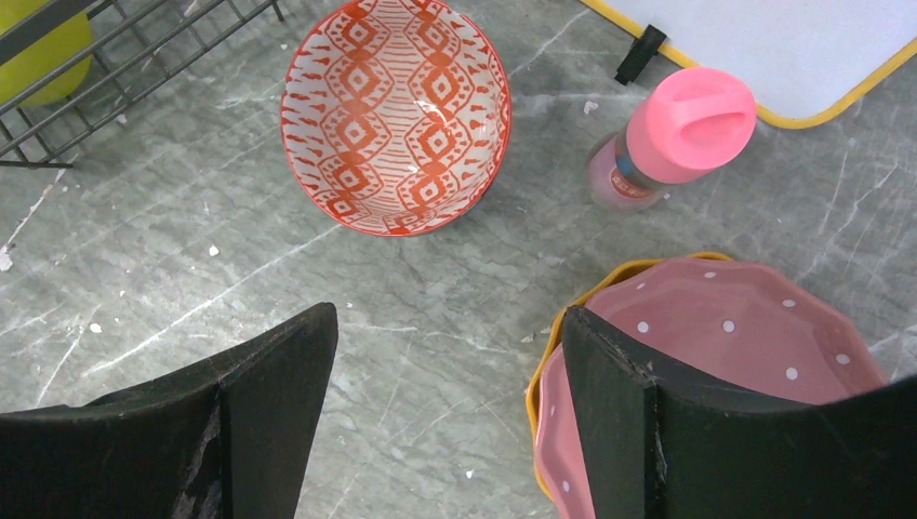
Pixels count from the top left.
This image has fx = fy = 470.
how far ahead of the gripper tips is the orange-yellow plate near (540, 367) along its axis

0.048 m

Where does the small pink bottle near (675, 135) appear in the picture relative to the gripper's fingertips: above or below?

above

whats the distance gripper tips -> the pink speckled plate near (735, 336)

0.210 m

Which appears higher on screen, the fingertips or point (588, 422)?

the fingertips

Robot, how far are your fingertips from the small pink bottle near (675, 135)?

0.112 m

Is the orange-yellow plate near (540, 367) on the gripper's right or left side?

right

